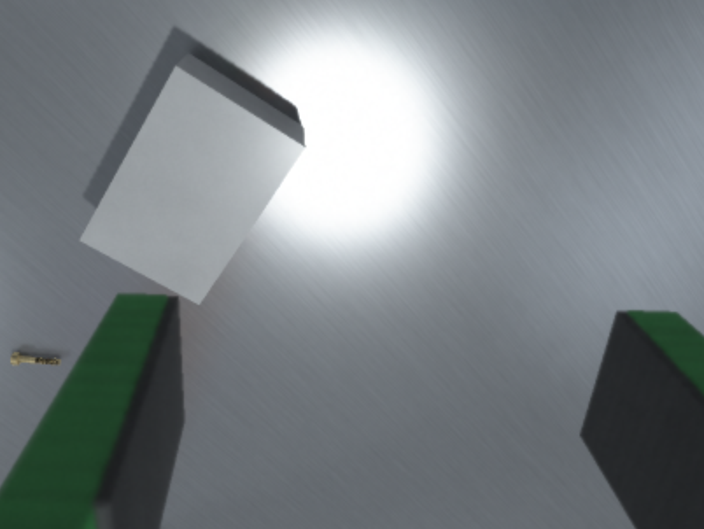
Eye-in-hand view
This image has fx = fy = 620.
Operator: How far must I push the gripper forward so the fingertips line up with the block? In cm, please. No need to be exact.
Robot: 13 centimeters.
Operator: Out of the surface at <603, 137> and the bolt, which is closer to the end effector?
Robot: Pretty sure it's the surface at <603, 137>.
Operator: Tell me the gap between the fingertips and the surface at <0, 239>. In cm, please. No need to be exact.
Robot: Distance is 21 centimeters.
Operator: gripper to the block: go left or go right?
Robot: The answer is left.
